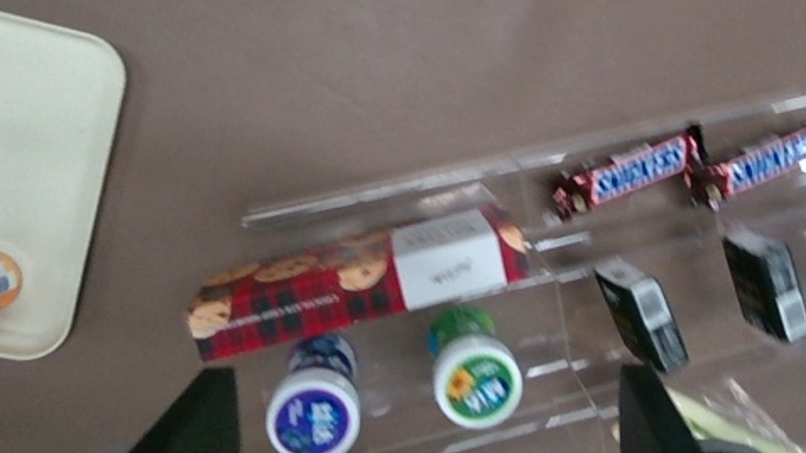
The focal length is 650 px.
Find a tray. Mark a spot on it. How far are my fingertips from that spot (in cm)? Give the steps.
Where the fingertips would meet: at (434, 371), depth ~ 15.5 cm
Tray: at (29, 147), depth ~ 51.1 cm
Ahead = object depth - fingertip depth = 51.1 - 15.5 = 35.6 cm
Right of the fingertips ~ -34.3 cm
Down from the fingertips ~ -5.3 cm
Distance = sqrt(ahead**2 + right**2 + down**2) = sqrt(35.6**2 + (-34.3)**2 + (-5.3)**2) = 49.7 cm
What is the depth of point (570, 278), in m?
0.588
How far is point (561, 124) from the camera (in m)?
0.579
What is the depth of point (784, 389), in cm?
63.6
